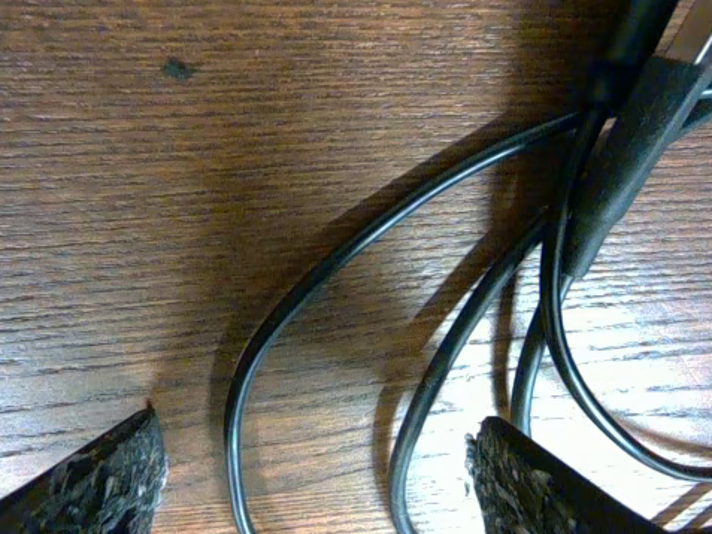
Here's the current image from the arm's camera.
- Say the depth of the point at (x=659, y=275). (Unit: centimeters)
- Seen from the camera, the point at (x=659, y=275) lies at a depth of 10.7 centimeters.
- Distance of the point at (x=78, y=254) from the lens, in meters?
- The point at (x=78, y=254) sits 0.080 meters from the camera.
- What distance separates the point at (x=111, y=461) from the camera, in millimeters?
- The point at (x=111, y=461) sits 69 millimeters from the camera.
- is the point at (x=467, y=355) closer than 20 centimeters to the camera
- yes
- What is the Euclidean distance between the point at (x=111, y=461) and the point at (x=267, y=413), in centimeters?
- Measured in 3D, the distance from the point at (x=111, y=461) to the point at (x=267, y=413) is 3.5 centimeters.
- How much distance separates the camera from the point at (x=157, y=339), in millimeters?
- In this image, the depth of the point at (x=157, y=339) is roughly 88 millimeters.
